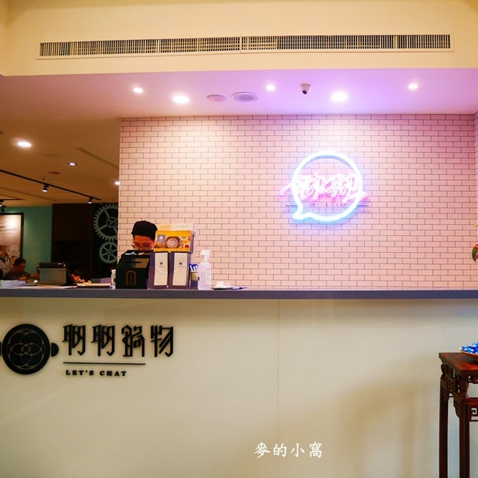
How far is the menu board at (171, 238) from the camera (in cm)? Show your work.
Opposite edges: (155, 238), (194, 238)
Physical size: about 23.8 cm
Size in pixels = 194 - 155 = 39 px
Focal length: about 440 px
Distance from the camera = focal length * physical size / size in pixels = 440 * 23.8 / 39 = 268.5 cm
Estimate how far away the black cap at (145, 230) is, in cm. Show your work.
Opposite edges: (132, 227), (156, 232)
Physical size: about 17.2 cm
Size in pixels = sqrt((156 - 132)^2 + (232 - 227)^2) = 25 px
Distance from the camera = focal length * physical size / size in pixels = 440 * 17.2 / 25 = 302.7 cm
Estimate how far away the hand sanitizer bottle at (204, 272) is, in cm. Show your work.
Opposite edges: (204, 249), (205, 290)
Physical size: about 22.8 cm
Size in pixels = sqrt((205 - 204)^2 + (290 - 249)^2) = 41 px
Distance from the camera = focal length * physical size / size in pixels = 440 * 22.8 / 41 = 244.7 cm
